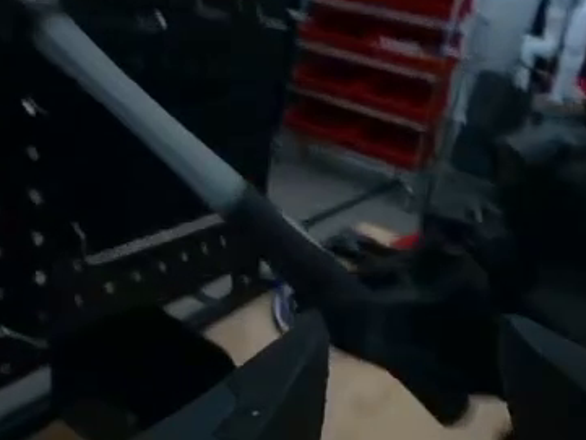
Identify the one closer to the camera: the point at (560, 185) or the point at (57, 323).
point at (560, 185)
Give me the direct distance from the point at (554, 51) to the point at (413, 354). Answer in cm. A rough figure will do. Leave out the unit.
261
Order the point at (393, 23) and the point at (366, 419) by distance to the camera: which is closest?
point at (366, 419)
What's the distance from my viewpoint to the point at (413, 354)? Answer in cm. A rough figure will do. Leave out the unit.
21
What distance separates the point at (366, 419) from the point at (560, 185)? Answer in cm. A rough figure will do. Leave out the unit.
36
